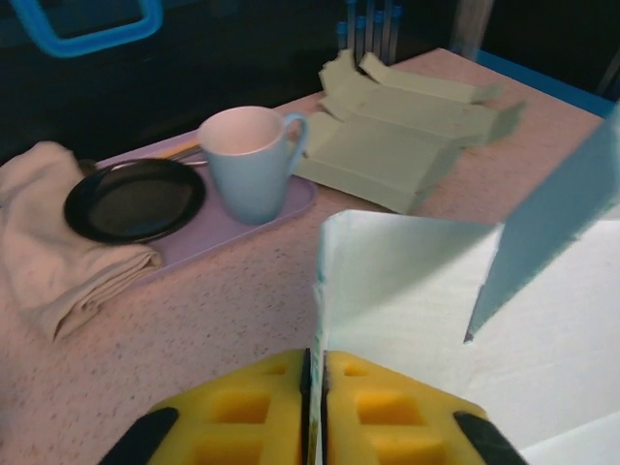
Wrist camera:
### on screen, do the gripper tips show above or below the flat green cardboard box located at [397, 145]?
below

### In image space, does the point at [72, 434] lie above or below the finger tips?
below

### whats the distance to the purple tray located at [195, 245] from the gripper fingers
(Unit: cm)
32.8

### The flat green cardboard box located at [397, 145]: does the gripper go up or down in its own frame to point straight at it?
down

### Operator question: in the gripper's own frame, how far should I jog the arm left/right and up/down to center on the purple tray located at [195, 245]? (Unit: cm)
left 12.7, down 12.0

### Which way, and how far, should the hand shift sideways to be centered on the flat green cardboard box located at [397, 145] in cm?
right 10.6

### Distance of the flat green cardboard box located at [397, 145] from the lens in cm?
49.7

